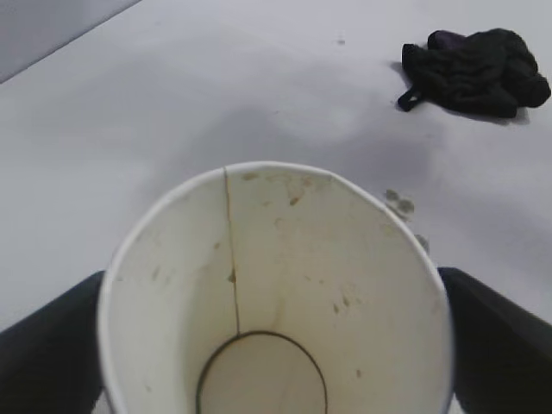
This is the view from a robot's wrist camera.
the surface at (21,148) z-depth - 31.5 cm.
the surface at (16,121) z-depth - 33.1 cm.
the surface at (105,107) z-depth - 34.6 cm.
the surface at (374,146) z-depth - 34.4 cm.
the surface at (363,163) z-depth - 33.2 cm.
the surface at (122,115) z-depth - 34.2 cm.
